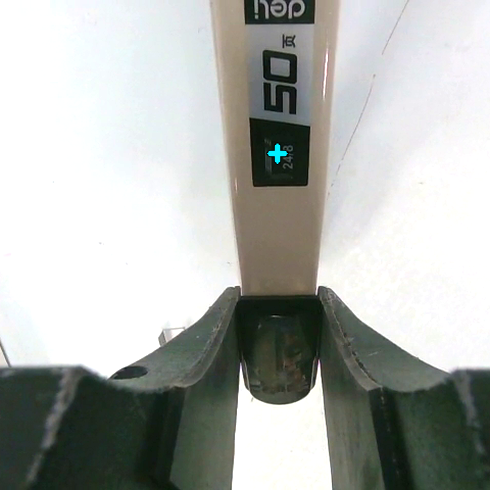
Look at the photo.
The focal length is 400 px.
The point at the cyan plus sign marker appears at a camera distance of 0.09 m.
